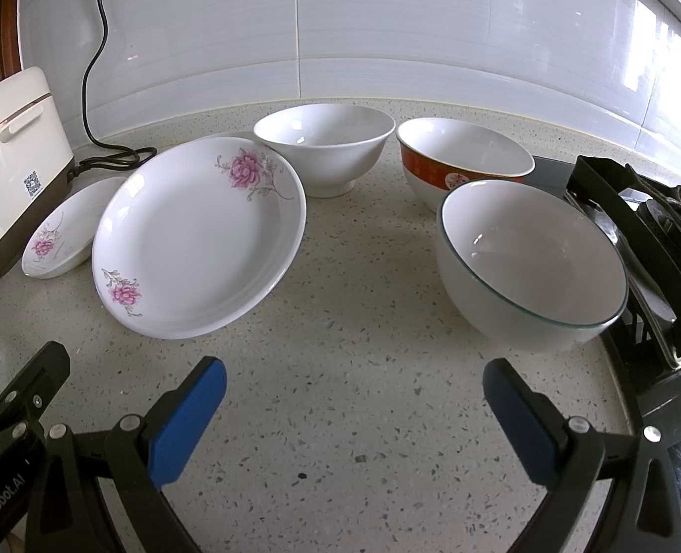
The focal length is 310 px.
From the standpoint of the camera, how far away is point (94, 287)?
0.18 metres

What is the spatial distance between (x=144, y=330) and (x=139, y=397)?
0.04m

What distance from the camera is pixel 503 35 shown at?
0.788 ft

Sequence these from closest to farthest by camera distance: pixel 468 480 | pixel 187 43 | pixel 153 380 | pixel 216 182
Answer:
1. pixel 468 480
2. pixel 153 380
3. pixel 216 182
4. pixel 187 43

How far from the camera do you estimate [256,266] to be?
0.18 meters

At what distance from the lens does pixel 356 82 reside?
0.998ft

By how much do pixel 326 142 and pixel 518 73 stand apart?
26.9 cm

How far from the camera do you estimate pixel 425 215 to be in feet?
0.74

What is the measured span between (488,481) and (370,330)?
0.10m

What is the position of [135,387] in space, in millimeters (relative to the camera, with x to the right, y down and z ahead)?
(-111, 60, 131)

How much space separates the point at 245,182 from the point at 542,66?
0.39 meters

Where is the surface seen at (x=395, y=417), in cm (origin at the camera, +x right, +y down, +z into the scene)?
(2.4, 6.4, 12.7)

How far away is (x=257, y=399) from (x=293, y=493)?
4.8cm

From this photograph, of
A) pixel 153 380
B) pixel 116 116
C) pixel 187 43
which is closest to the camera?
pixel 153 380

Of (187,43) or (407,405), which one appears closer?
(407,405)

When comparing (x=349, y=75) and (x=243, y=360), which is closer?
(x=243, y=360)

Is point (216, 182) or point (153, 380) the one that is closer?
point (153, 380)

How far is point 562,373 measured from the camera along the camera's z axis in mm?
136

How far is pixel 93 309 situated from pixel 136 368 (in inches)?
2.80

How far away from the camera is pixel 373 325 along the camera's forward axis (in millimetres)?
161

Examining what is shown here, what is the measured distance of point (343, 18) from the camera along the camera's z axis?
246 mm

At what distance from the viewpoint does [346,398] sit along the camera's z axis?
0.13 metres

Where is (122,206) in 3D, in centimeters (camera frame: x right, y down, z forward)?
(-16.9, -5.4, 18.9)
